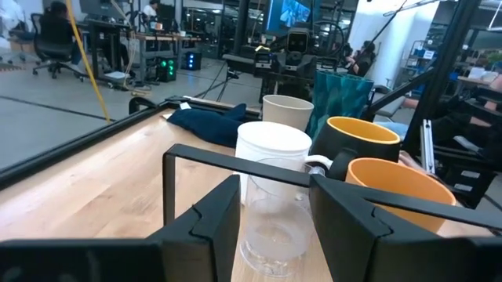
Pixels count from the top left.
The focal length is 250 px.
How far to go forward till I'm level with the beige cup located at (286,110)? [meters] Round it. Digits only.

0.27

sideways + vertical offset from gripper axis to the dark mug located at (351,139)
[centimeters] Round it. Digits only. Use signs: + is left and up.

[-10, -4]

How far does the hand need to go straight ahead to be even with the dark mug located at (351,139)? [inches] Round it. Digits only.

7

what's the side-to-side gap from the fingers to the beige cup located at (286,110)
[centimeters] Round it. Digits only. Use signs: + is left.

-4

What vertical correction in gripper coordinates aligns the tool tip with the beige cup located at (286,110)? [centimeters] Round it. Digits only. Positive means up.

-3

